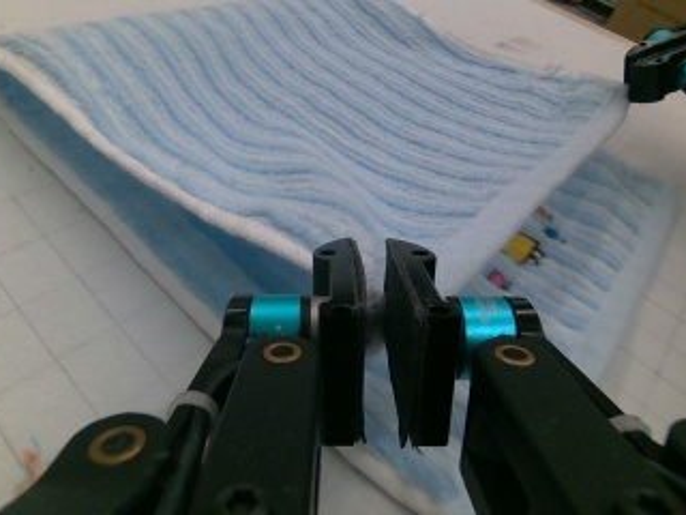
### Quick one: pixel [612, 417] or pixel [20, 112], which is farther out from the camera?
Pixel [20, 112] is more distant.

### What is the distance between the camera and pixel [11, 232] (centimetres)?
Approximately 15.7 centimeters.

### What distance separates pixel [41, 449] from the camera (centimetres)?
The depth is 11.6 centimeters.

### So how far away from us is pixel [337, 385] in this picture (centimetres)?
About 8.1 centimeters from the camera.

### Need depth of pixel [665, 340] from the camera. Give it in centimetres.
That's 20.0 centimeters.

### Need depth of pixel [627, 76] from the camera. Give it in centimetres.
Roughly 26.0 centimeters from the viewpoint.

